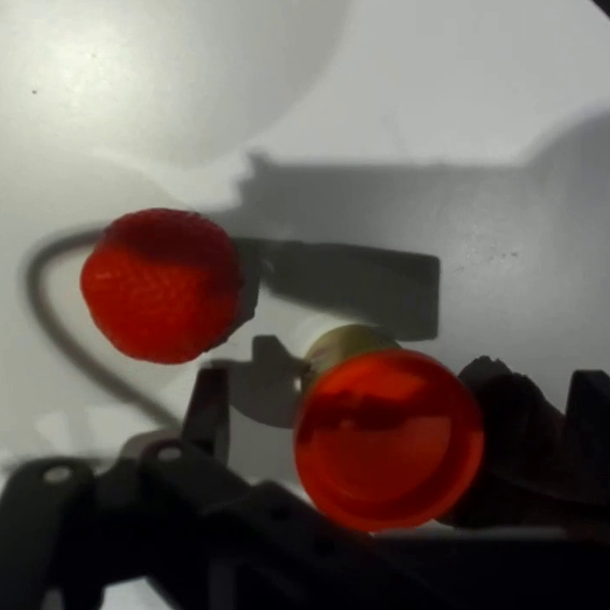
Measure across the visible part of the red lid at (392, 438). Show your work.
Actual span ≈ 5.1 cm
Edge pixels: (293, 453), (482, 425)
Apparent span = √((482 - 293)² + (453 - 425)²) = 191 px
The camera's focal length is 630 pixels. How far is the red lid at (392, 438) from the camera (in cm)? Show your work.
Depth = focal length · actual span / apparent span = 630 · 5.1 / 191 = 16.8 cm
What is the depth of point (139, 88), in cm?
19.3
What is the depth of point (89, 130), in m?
0.195
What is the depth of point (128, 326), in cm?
16.9
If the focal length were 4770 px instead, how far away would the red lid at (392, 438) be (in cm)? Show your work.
Depth = focal length · actual span / apparent span = 4770 · 5.1 / 191 = 127.4 cm
